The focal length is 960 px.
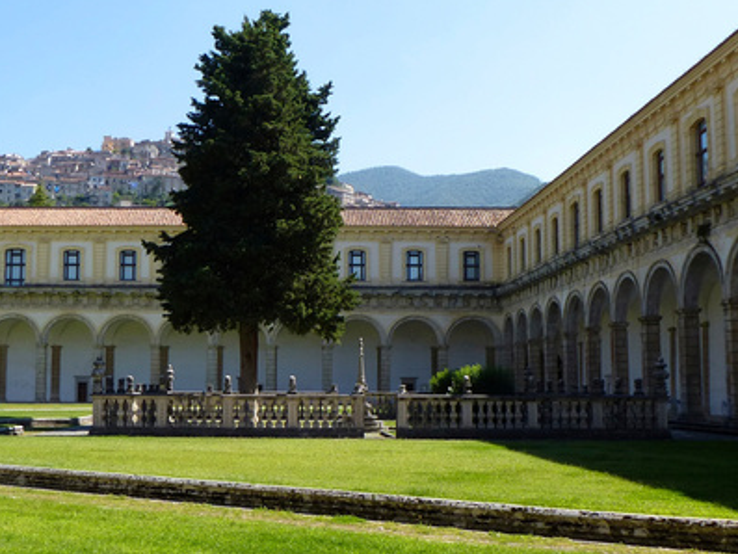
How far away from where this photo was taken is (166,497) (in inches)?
484

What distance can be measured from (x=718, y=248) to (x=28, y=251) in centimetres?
4251

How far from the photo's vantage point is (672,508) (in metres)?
10.5

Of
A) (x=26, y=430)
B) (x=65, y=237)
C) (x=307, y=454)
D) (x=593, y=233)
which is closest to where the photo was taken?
(x=307, y=454)

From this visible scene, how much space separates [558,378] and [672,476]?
32.6 meters

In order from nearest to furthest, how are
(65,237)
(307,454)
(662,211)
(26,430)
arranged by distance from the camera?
(307,454)
(26,430)
(662,211)
(65,237)

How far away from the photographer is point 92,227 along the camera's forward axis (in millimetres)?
57436

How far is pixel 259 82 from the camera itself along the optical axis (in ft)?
106

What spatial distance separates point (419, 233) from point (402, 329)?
242 inches

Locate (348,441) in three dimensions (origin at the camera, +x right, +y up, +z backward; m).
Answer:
(-0.50, -3.93, -23.00)

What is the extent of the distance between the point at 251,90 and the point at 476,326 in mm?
31638

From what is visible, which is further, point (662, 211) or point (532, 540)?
point (662, 211)

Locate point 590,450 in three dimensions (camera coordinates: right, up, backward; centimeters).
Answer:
(459, -363, -2035)

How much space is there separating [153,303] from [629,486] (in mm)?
47099

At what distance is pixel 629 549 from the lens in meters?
9.27

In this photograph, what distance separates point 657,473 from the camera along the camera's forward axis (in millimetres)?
14949

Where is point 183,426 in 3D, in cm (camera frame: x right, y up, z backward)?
(-501, -403, -2572)

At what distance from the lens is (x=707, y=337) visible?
36547mm

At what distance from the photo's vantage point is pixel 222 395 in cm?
2614

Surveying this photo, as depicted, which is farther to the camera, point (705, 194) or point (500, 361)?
point (500, 361)

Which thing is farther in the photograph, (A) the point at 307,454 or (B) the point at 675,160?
(B) the point at 675,160

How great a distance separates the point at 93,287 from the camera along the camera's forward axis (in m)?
56.5

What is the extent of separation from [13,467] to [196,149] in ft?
62.6
